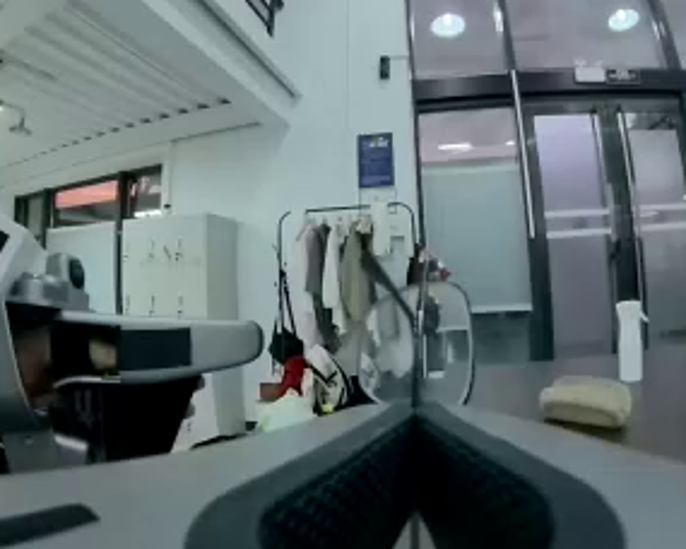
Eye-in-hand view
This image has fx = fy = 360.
Depth reading at pixel (128, 338) (m)? Number only. 0.17
Distance of pixel (660, 311) from the lens (m)? Number only. 2.34
Is it more than 5 m from the camera to pixel (610, 193)? nope
Estimate how far pixel (660, 311) lies from pixel (128, 338) in the physical scene. Give it in m. Number only. 3.49
Measure pixel (610, 193) to pixel (485, 232), straight line. Give it in m. Number only. 1.14
